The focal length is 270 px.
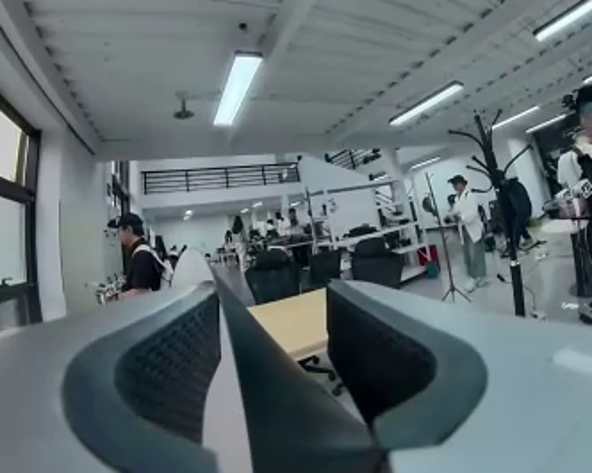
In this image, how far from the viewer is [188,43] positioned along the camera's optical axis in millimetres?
1587

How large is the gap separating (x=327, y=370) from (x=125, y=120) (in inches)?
133.54

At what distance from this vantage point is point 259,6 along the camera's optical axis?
4.430 ft

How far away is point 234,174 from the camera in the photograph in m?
4.722

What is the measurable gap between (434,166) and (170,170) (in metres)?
4.737

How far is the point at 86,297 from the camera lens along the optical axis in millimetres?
2092

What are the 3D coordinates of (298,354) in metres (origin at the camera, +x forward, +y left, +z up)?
(1.411, -0.018, -0.608)

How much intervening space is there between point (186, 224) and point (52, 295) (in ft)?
10.207

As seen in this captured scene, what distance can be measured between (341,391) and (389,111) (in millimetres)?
3359

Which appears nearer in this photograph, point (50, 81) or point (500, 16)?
point (50, 81)

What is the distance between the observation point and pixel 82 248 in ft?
6.856

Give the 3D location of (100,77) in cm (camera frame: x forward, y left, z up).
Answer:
(171.4, 174.3, 129.1)

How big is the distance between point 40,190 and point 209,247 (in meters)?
3.350

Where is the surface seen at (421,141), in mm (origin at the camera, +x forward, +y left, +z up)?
(4101, -2143, 1474)

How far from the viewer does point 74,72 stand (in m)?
1.539

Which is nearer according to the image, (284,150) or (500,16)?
(500,16)

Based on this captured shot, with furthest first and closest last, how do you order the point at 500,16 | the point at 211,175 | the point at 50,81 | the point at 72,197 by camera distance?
1. the point at 211,175
2. the point at 72,197
3. the point at 500,16
4. the point at 50,81

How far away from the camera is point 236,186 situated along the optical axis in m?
4.713

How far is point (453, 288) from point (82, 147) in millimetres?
4984

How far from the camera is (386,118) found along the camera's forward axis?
3.649 metres

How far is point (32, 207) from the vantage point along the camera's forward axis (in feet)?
6.047

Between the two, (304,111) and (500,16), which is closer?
(500,16)

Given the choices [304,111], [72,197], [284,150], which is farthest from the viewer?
[284,150]
